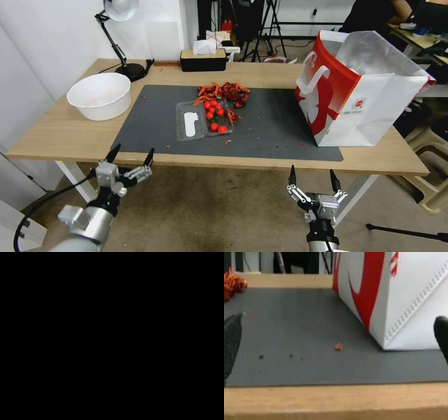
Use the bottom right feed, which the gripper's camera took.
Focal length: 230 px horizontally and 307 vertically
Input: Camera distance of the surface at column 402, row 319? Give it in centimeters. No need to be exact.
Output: 27 cm, roughly.
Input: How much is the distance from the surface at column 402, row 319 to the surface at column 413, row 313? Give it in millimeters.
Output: Approximately 13 mm.
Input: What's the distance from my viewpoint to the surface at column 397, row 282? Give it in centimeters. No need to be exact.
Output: About 26 cm from the camera.
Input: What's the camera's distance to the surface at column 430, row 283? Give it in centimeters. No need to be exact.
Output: It's roughly 27 cm from the lens.
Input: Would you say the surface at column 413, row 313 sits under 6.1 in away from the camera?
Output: No
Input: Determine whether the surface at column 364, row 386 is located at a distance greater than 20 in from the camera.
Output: No
